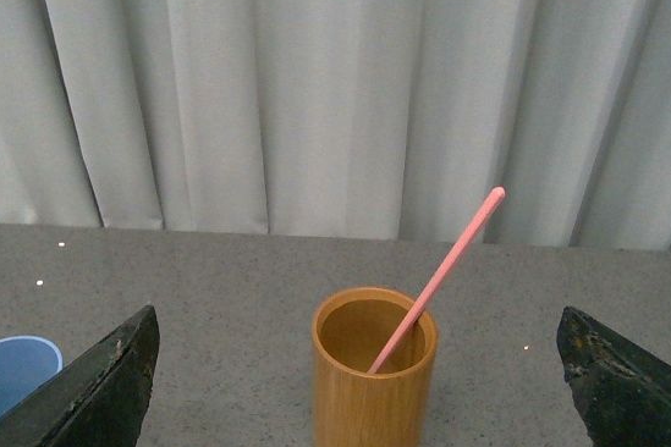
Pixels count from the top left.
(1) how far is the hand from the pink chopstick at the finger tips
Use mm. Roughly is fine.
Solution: 227 mm in a straight line.
